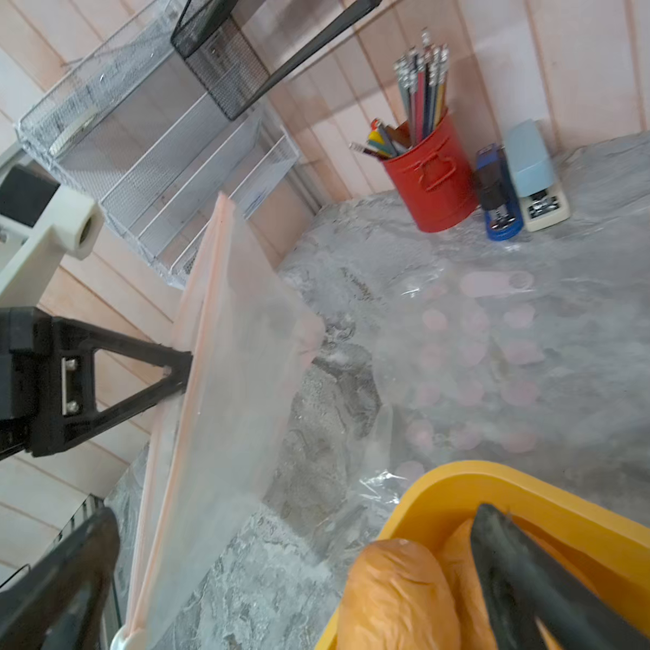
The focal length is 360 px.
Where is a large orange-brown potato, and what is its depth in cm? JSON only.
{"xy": [396, 603], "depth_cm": 17.3}
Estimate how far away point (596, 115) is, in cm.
40.6
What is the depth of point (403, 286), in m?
0.473
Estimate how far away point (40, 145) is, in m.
0.495
